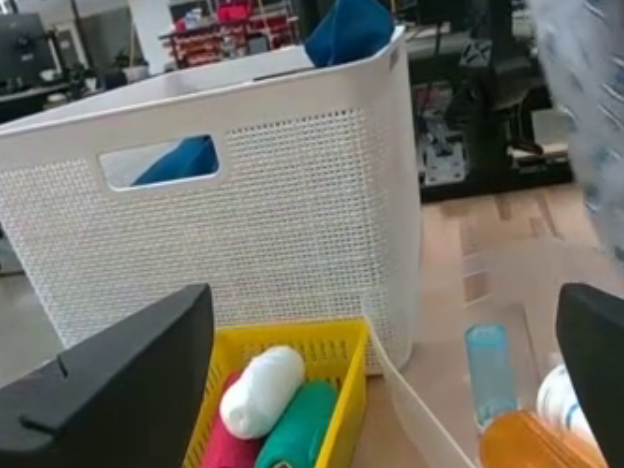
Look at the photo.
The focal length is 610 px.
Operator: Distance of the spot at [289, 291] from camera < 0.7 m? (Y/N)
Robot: Y.
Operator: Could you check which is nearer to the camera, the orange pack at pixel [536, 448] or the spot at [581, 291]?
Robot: spot at [581, 291]
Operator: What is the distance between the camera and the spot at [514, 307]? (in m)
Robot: 0.476
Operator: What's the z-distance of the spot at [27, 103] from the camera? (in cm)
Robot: 372.7
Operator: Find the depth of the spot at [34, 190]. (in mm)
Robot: 413
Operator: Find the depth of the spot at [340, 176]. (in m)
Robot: 0.360
